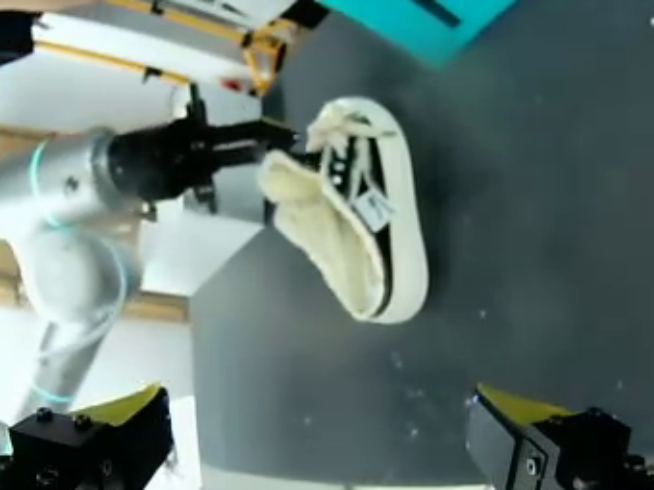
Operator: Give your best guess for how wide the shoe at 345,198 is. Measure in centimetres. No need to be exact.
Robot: 13 centimetres
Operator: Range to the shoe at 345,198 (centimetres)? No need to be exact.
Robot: 35 centimetres
